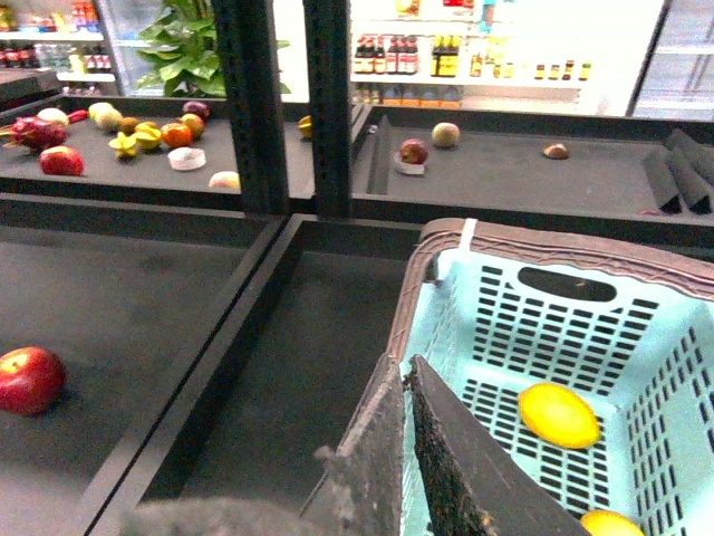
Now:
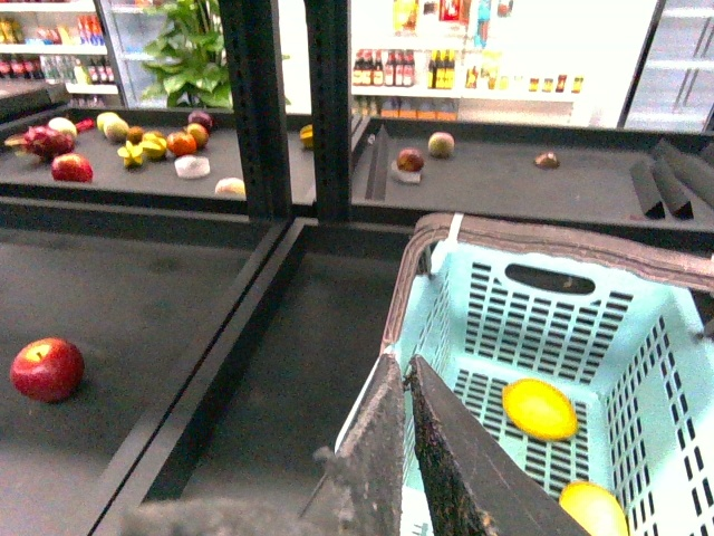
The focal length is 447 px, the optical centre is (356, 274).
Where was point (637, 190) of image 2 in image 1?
[651, 182]
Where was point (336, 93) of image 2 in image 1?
[334, 83]
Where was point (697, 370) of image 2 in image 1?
out of view
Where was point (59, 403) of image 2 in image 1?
[38, 417]
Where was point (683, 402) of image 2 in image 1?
out of view
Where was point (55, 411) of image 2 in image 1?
[34, 425]
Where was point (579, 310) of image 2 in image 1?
[598, 318]
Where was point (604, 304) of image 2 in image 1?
[626, 312]
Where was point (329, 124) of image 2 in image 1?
[328, 115]
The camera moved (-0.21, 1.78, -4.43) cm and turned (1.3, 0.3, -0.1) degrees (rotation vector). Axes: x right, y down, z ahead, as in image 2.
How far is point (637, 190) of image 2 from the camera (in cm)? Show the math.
Match in image 1: (651, 182)
Lens distortion: small
Without the rotation = (651, 182) rotated by (-1.3, -0.3, 0.1) degrees = (647, 193)
Parallax in x = 647 - 637 = 10 px
Pixels from centre = 647 - 356 = 291 px
Depth = (focal length * move right - pixels from centre * move ahead) / parallax = (447 * (-0.21) - 291 * (-4.43)) / 10 = (-93.87 - (-1289.13)) / 10 = 1195.26 / 10 = 119.5 cm
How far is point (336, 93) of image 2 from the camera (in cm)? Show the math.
Match in image 1: (334, 83)
Lens distortion: small
Without the rotation = (334, 83) rotated by (-1.3, -0.3, 0.1) degrees = (332, 95)
Parallax in x = 332 - 336 = -4 px, too small to triangulate
Estimated depth: about 78.6 cm
